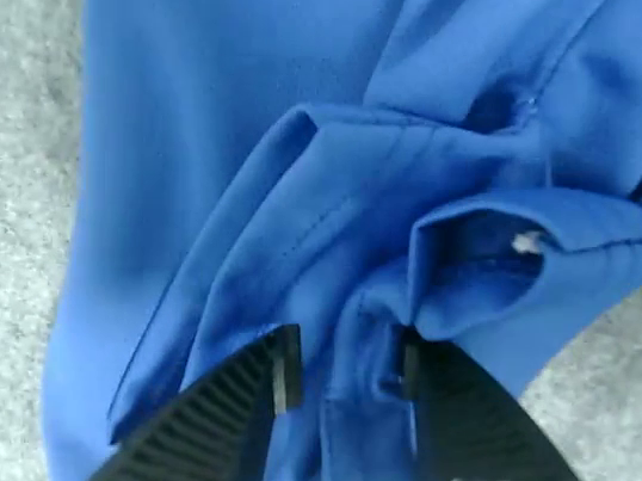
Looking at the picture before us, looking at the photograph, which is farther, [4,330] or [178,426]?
[4,330]

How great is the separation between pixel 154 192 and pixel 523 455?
94 millimetres

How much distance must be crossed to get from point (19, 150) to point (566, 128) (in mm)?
130

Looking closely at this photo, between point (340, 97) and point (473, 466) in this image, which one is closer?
point (473, 466)

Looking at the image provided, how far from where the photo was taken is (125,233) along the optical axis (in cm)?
13.0

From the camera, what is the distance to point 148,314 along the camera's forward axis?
0.14 metres

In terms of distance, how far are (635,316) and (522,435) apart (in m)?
0.06

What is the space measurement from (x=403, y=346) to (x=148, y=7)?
0.296 ft

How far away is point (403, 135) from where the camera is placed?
0.11 m

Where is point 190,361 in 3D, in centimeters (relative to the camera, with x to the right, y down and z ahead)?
(-3.3, 3.0, 13.5)

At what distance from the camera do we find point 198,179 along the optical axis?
12.6 cm

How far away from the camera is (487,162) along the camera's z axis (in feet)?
0.38

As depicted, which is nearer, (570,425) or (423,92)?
(423,92)

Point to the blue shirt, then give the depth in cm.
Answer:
[191,140], 12.3 cm

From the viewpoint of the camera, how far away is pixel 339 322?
0.422 ft

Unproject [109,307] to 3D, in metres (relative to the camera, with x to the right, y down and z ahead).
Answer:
(-0.053, 0.017, 0.136)

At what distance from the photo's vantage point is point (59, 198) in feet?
0.47

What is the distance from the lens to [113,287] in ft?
0.44
